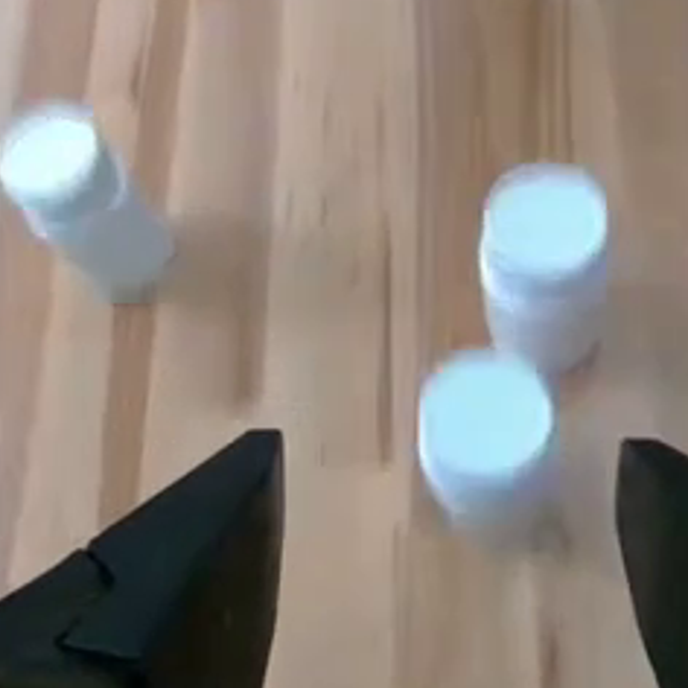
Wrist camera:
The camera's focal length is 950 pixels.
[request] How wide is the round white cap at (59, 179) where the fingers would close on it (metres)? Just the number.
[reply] 0.035
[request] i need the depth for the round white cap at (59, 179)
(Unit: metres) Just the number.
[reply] 0.306
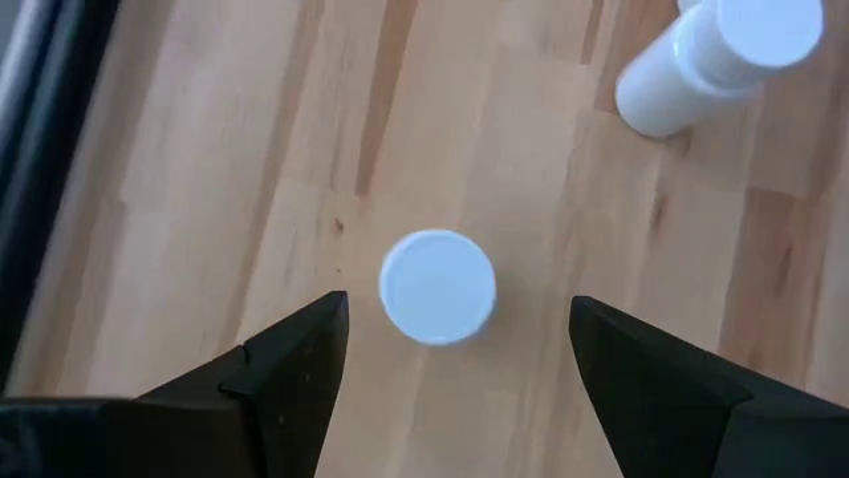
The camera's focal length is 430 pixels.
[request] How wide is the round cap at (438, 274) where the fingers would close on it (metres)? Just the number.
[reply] 0.035
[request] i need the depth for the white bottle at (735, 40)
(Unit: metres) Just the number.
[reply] 0.140
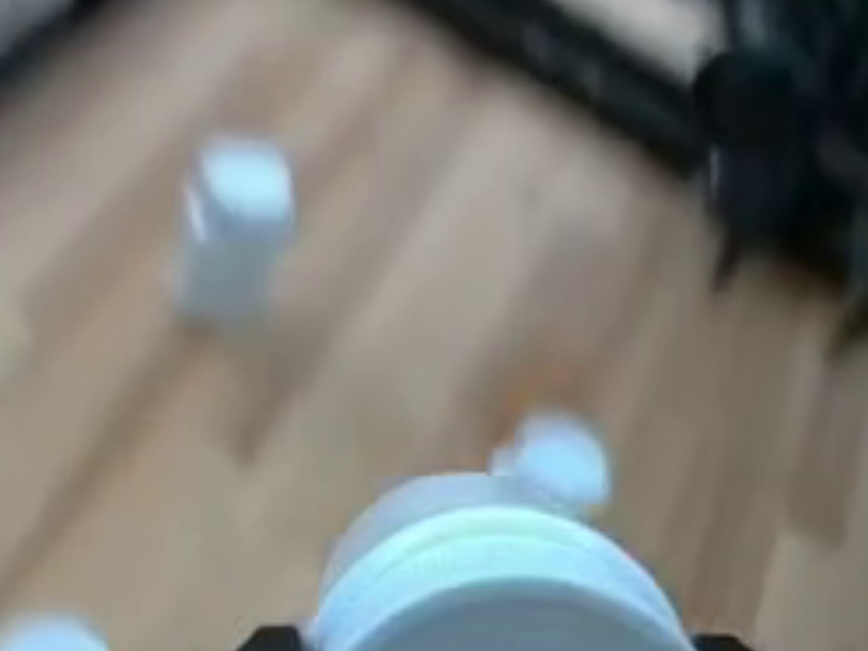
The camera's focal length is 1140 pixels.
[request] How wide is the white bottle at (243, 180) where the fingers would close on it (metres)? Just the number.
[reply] 0.041
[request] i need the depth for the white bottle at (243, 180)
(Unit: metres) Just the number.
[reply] 0.440
